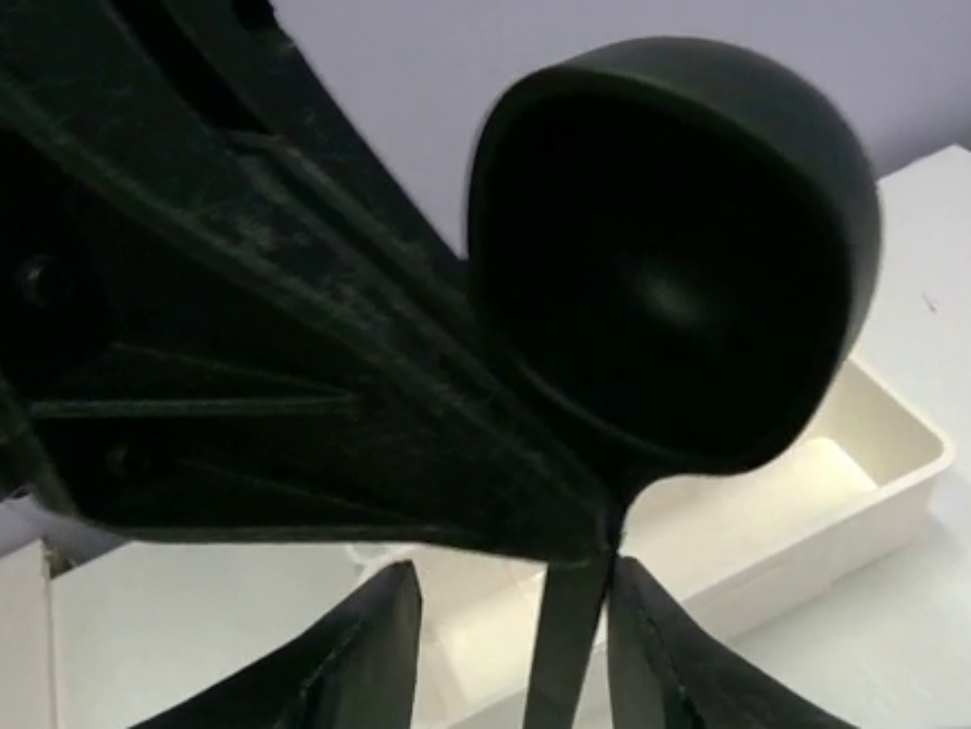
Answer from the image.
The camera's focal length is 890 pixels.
(1) How far is the black spoon at <676, 225> beyond where the jaws currently end, along the gripper axis, in inches? Leave out the unit.
Solution: 0.4
(2) Tell me the sideways distance I'd have to cover to line up with the black spoon at <676, 225>. Use inches. Leave out the unit. Positive means right.
Solution: +0.8
